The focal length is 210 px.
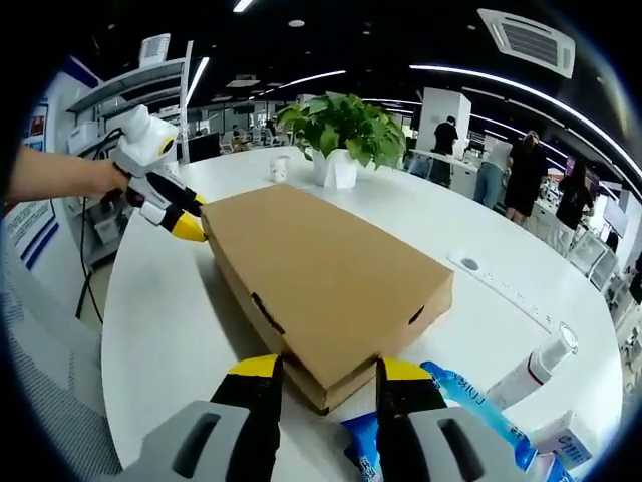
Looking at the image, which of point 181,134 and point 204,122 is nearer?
point 181,134

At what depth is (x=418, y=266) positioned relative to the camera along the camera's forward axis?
16.5cm

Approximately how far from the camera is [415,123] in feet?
14.80

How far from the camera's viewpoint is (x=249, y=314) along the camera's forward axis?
0.15 metres

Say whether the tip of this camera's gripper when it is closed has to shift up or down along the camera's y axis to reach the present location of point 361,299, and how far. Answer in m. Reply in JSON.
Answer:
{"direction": "up", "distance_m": 0.029}

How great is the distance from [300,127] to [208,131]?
6751 millimetres

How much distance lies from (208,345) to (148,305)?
130 mm

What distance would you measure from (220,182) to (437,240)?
73.3 centimetres

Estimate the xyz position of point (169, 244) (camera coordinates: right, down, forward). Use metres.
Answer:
(-0.320, -0.030, 0.337)

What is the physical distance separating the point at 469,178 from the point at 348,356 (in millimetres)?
3205

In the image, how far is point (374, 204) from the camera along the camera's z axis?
1.802 ft

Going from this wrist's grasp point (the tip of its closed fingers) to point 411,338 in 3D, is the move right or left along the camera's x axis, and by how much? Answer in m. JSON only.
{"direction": "right", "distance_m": 0.049}

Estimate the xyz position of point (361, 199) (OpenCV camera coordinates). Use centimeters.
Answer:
(9.1, -16.6, 56.9)

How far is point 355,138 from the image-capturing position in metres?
0.49

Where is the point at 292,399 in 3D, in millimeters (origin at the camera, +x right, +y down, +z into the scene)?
(-32, 125, 159)

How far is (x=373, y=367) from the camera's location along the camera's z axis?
0.376 ft

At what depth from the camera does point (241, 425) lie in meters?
0.05

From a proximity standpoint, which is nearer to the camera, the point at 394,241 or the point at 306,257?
the point at 306,257

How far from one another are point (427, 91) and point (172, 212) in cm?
615.7

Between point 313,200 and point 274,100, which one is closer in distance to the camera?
point 313,200

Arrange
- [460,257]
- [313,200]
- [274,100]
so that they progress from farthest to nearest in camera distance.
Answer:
[274,100] → [460,257] → [313,200]

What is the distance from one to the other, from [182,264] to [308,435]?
0.31 m

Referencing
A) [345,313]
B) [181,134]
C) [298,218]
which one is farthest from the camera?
[181,134]

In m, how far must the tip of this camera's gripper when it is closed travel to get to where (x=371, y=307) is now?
0.03

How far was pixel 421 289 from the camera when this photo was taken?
0.14 m

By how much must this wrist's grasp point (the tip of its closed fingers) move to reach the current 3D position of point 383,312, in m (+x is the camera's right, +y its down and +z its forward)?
(0.023, -0.022, -0.002)

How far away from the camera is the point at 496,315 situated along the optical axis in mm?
245
